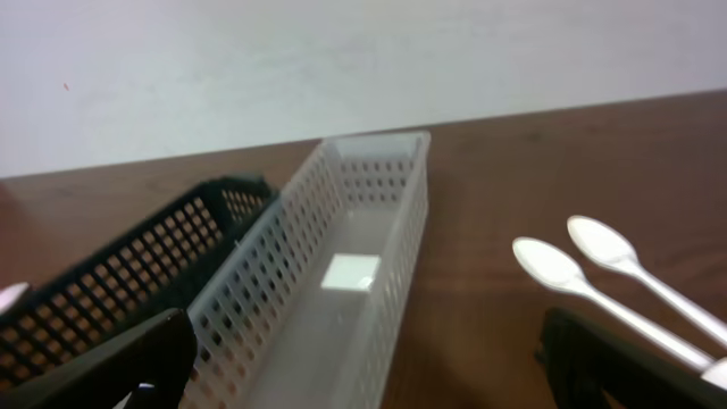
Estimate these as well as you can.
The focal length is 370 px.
Which direction, left or right, do you sweep the spoon at <604, 245> to get it farther from the gripper, as the camera sees it?
right
The black basket at <144, 276> would vanish from the frame earliest under a pan in which direction, left or right?
right
In pixel coordinates where y counts downward from the top row, which of the spoon at <604, 245> or the white handle at <673, 344> has the larger y value?
the white handle
With sorted(objs, key=lambda o: -o.x), would the spoon at <604, 245> appear before or after a detection at the image's centre column?
before
